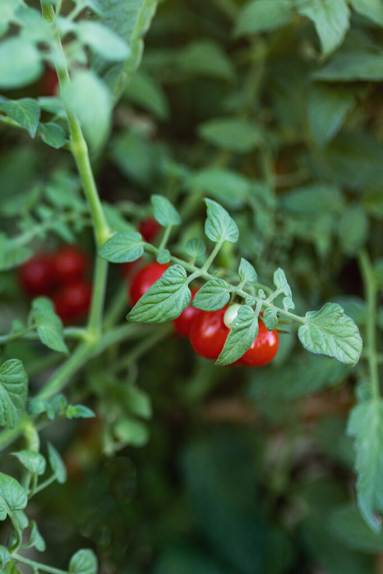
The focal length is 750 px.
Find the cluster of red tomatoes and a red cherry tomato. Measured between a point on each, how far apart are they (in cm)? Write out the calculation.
Cluster of red tomatoes: pixel (207, 324), depth ≈ 37.9 cm
Red cherry tomato: pixel (209, 333), depth ≈ 37.5 cm
Offset in the image plane ≈ 0.5 cm
Depth offset = 37.9 - 37.5 = 0.4 cm
Total distance = √(offset in the image plane² + depth offset²) = √(0.5² + 0.4²) = 0.6 cm
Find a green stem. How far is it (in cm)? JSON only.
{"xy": [232, 288], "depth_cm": 34.3}
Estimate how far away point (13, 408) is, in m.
0.356
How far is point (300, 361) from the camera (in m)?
0.515
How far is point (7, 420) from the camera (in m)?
0.352
